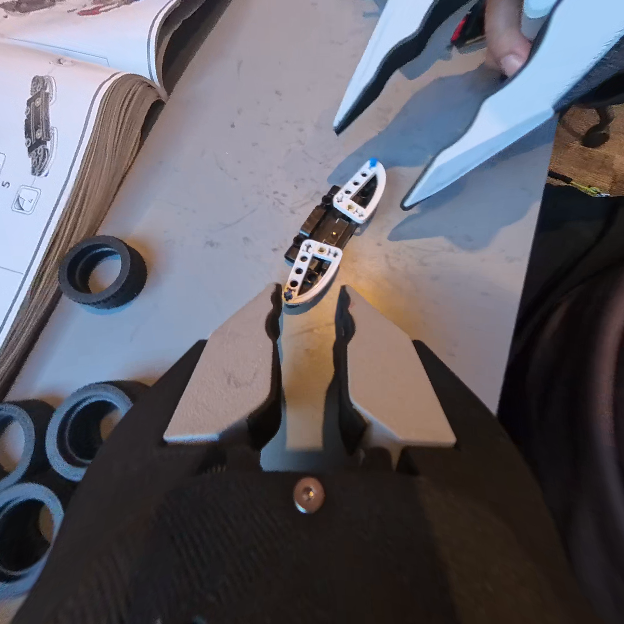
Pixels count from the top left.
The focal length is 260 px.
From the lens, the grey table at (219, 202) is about 6.8 inches away.
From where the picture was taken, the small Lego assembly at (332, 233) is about 6.2 inches away.
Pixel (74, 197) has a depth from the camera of 6.0 inches.
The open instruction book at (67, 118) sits 6.1 inches from the camera.
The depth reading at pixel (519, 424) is 8.4 inches.
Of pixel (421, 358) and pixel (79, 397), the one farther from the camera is pixel (79, 397).
